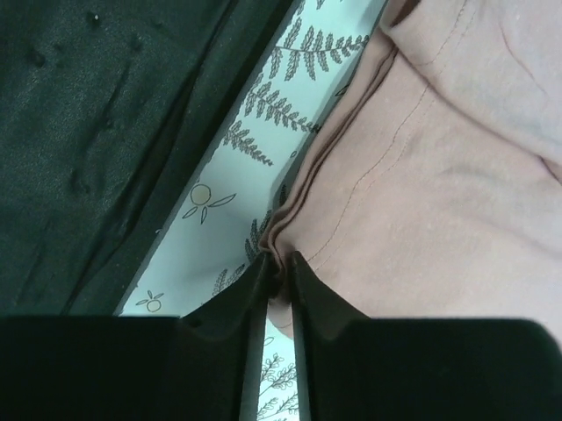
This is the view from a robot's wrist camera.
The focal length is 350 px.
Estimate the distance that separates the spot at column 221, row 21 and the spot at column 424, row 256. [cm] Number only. 13.9
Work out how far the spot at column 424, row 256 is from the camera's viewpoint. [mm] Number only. 173
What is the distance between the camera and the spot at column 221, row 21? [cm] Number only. 11.8
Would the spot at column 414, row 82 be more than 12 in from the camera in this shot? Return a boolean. False
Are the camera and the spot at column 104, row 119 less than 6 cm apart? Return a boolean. False
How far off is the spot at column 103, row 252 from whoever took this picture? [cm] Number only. 13.1
